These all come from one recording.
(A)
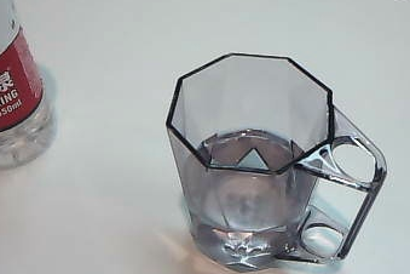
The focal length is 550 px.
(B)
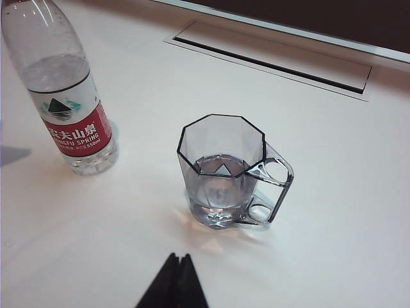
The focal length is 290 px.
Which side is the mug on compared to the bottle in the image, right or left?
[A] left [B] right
[B] right
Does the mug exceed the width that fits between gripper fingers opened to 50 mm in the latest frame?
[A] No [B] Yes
[B] Yes
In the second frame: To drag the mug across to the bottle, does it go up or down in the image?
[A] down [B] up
[B] up
